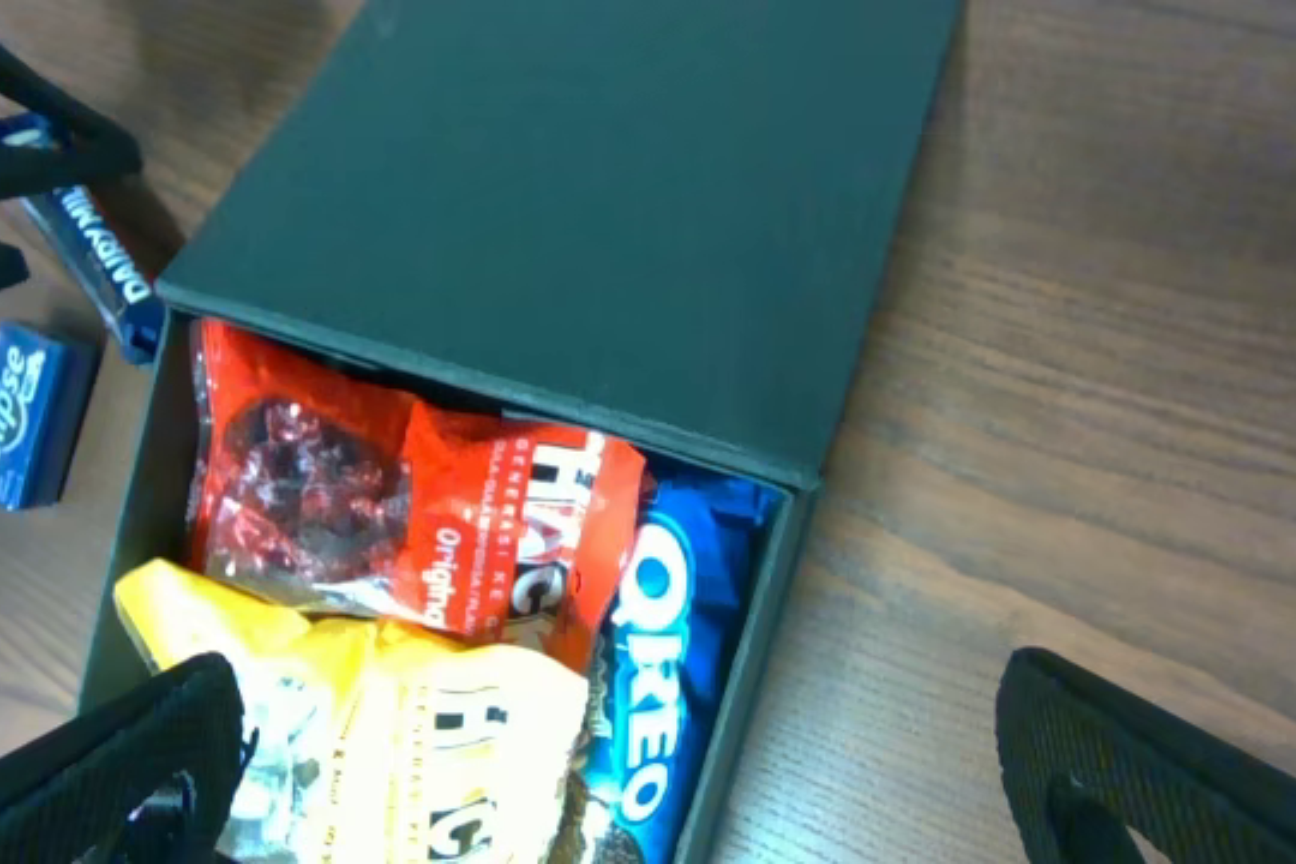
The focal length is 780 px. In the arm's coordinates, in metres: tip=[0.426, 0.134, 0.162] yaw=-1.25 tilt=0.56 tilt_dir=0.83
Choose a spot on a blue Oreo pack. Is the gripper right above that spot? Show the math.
Blue Oreo pack: at (675, 615)
Where the gripper would land: (746, 573)
Offset right in the picture ≈ -0.019 m
Offset up in the picture ≈ -0.012 m
Picture right, in the arm's axes = (cos(yaw), sin(yaw)) = (cos(-1.25), sin(-1.25)) = (0.315, -0.949)
Picture up, in the arm's axes = (-sin(yaw), cos(yaw)) = (0.949, 0.315)
Move = offset right · picture right + offset up · picture up = -0.019 · (0.315, -0.949) + (-0.012) · (0.949, 0.315) = (-0.017, 0.014) m
Target = tip + move = (0.426, 0.134) + (-0.017, 0.014) = (0.409, 0.148) m
Distance to move = √((-0.017)² + 0.014²) = 0.022 m
Lined up (within 0.02 m)? 0.022 ≥ 0.02, so no
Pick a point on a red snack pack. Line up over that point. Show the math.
Red snack pack: at (399, 507)
Where the gripper would land: (746, 573)
Offset right in the picture ≈ -0.102 m
Offset up in the picture ≈ 0.018 m
Picture right, in the arm's axes = (cos(yaw), sin(yaw)) = (cos(-1.25), sin(-1.25)) = (0.315, -0.949)
Picture up, in the arm's axes = (-sin(yaw), cos(yaw)) = (0.949, 0.315)
Move = offset right · picture right + offset up · picture up = -0.102 · (0.315, -0.949) + 0.018 · (0.949, 0.315) = (-0.015, 0.102) m
Target = tip + move = (0.426, 0.134) + (-0.015, 0.102) = (0.411, 0.236) m
Distance to move = √((-0.015)² + 0.102²) = 0.103 m
Lined up before moving (within 0.02 m)? 0.103 ≥ 0.02, so no
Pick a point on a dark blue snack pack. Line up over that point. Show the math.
Dark blue snack pack: at (30, 406)
Where the gripper would land: (746, 573)
Offset right in the picture ≈ -0.306 m
Offset up in the picture ≈ 0.055 m
Picture right, in the arm's axes = (cos(yaw), sin(yaw)) = (cos(-1.25), sin(-1.25)) = (0.315, -0.949)
Picture up, in the arm's axes = (-sin(yaw), cos(yaw)) = (0.949, 0.315)
Move = offset right · picture right + offset up · picture up = -0.306 · (0.315, -0.949) + 0.055 · (0.949, 0.315) = (-0.044, 0.308) m
Target = tip + move = (0.426, 0.134) + (-0.044, 0.308) = (0.382, 0.442) m
Distance to move = √((-0.044)² + 0.308²) = 0.311 m
Lined up before moving (within 0.02 m)? 0.311 ≥ 0.02, so no
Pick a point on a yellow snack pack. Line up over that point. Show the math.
Yellow snack pack: at (414, 728)
Where the gripper would land: (746, 573)
Offset right in the picture ≈ -0.087 m
Offset up in the picture ≈ -0.042 m
Picture right, in the arm's axes = (cos(yaw), sin(yaw)) = (cos(-1.25), sin(-1.25)) = (0.315, -0.949)
Picture up, in the arm's axes = (-sin(yaw), cos(yaw)) = (0.949, 0.315)
Move = offset right · picture right + offset up · picture up = -0.087 · (0.315, -0.949) + (-0.042) · (0.949, 0.315) = (-0.067, 0.069) m
Target = tip + move = (0.426, 0.134) + (-0.067, 0.069) = (0.359, 0.203) m
Distance to move = √((-0.067)² + 0.069²) = 0.096 m
Lined up before moving (within 0.02 m)? 0.096 ≥ 0.02, so no
